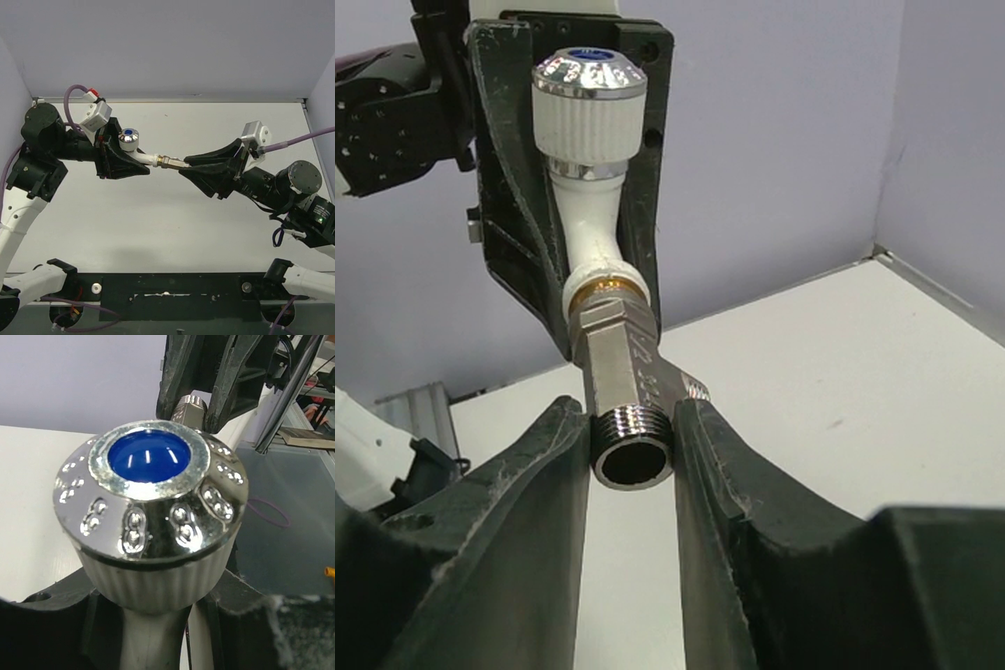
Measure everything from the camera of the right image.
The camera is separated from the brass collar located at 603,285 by 18 cm.
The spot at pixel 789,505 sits 8 cm from the camera.
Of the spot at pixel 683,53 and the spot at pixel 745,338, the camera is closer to the spot at pixel 683,53.
